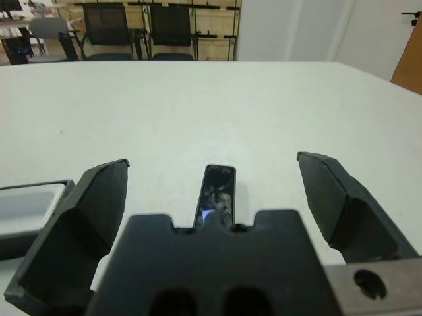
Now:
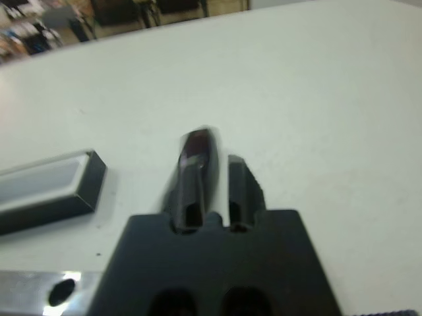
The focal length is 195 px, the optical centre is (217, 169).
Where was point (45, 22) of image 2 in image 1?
[32, 27]
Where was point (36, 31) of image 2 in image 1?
[20, 35]
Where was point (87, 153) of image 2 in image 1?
[63, 182]
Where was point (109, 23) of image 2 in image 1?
[99, 41]
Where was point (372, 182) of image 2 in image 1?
hidden
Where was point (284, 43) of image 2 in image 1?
[267, 95]
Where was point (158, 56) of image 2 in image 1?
[149, 87]
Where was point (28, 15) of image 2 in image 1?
[15, 18]
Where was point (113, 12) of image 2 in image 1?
[105, 32]
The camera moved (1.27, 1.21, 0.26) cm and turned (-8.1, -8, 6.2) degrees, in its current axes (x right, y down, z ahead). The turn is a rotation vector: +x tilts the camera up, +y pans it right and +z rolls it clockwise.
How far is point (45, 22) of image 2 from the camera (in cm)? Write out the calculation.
Match in image 1: (32, 27)
Lens distortion: too large to triangulate
Depth by eye ≈ 196.2 cm
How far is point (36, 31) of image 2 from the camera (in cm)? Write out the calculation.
Match in image 1: (20, 35)
Lens distortion: too large to triangulate
Depth by eye ≈ 266.2 cm
